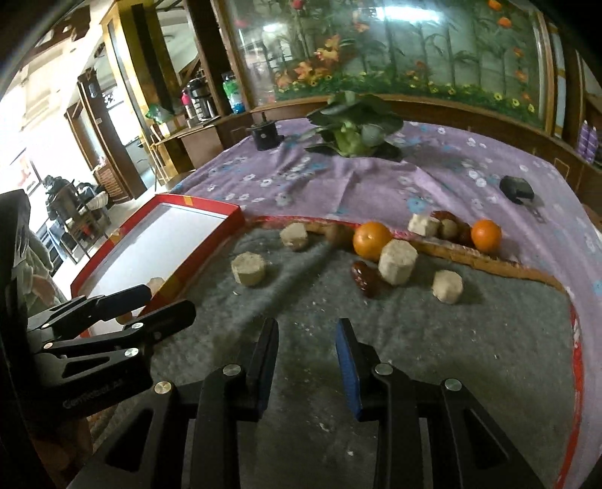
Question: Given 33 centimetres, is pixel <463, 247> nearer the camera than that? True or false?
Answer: true

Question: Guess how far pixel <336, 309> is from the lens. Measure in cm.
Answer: around 17.9 centimetres

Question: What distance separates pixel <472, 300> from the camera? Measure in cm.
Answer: around 15.3 centimetres

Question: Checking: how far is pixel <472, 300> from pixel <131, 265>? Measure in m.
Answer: around 0.426 metres

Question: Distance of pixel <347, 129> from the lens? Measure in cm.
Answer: around 31.9 centimetres

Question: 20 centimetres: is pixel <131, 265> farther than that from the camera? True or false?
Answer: true

